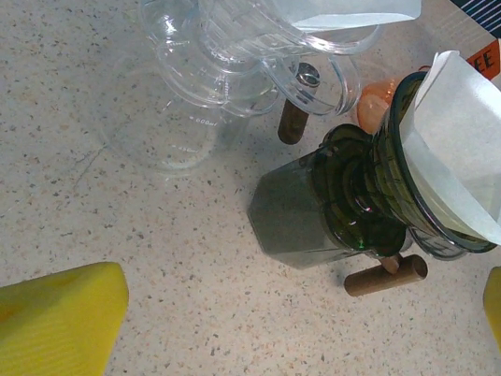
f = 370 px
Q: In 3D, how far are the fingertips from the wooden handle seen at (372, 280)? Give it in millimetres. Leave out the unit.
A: 229
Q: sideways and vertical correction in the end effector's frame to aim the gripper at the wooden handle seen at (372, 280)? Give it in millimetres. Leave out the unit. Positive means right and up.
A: [57, -160]
